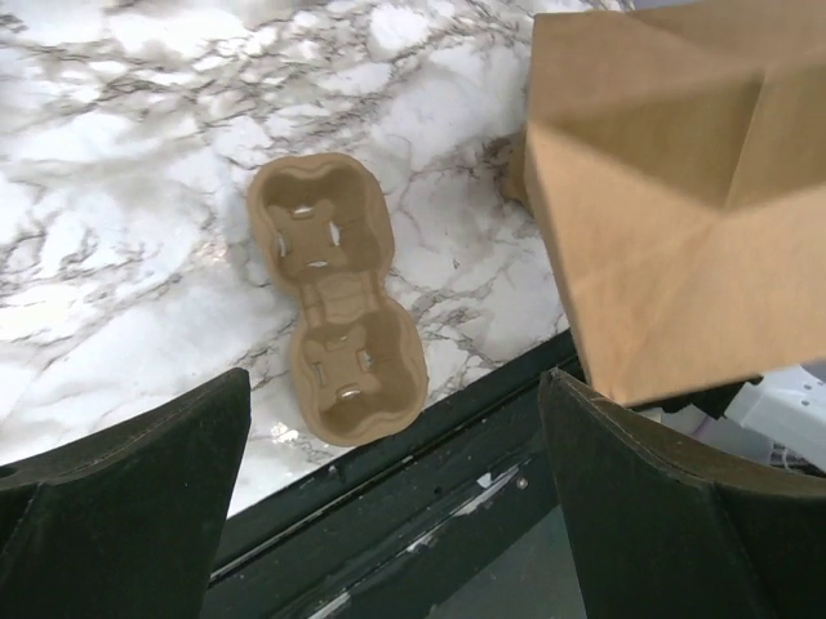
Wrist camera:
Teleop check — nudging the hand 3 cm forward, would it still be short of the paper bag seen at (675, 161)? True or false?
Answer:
true
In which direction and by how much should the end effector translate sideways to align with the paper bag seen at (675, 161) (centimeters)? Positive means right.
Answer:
8.7
